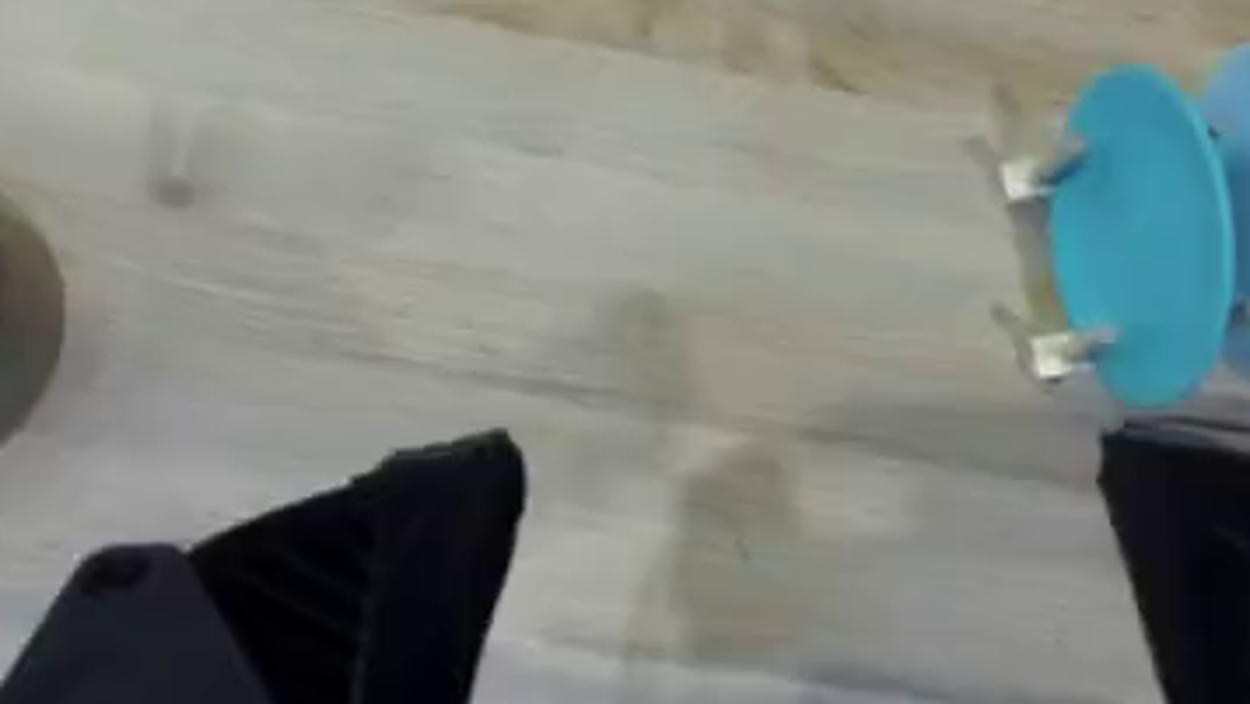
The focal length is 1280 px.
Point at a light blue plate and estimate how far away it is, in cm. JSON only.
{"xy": [1143, 215], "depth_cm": 42.7}
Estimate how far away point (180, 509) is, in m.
0.47
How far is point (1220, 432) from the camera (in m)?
0.49
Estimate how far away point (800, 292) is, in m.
0.49
